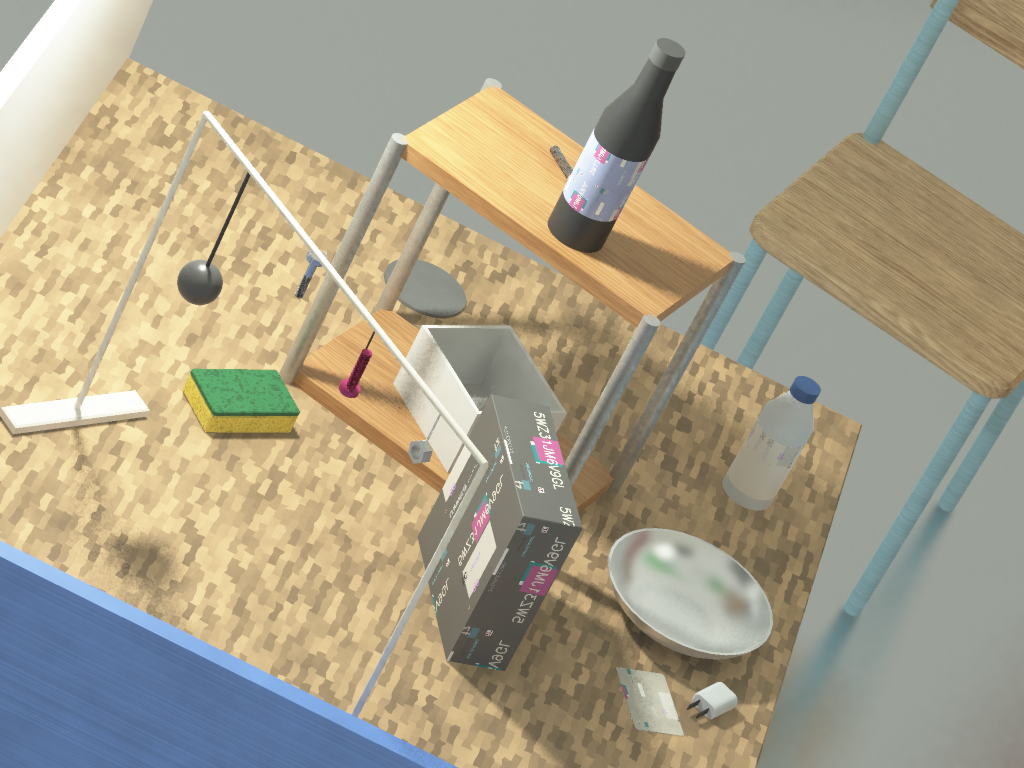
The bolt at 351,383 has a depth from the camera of 3.64 metres.
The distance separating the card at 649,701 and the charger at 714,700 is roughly 0.07 metres.
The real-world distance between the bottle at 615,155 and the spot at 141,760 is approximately 0.75 metres.
